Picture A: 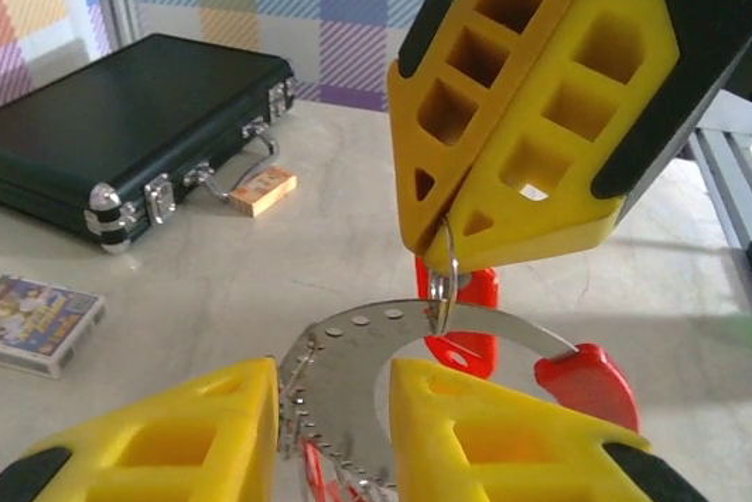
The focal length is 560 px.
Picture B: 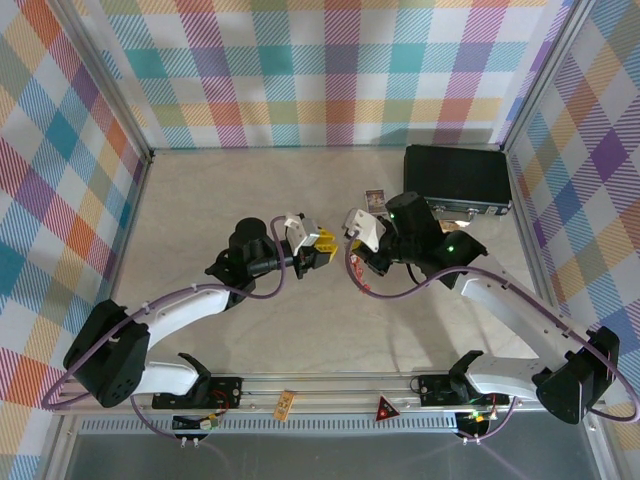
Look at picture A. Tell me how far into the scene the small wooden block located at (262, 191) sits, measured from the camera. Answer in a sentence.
Seen from the camera, the small wooden block located at (262, 191) lies at a depth of 50.1 cm.

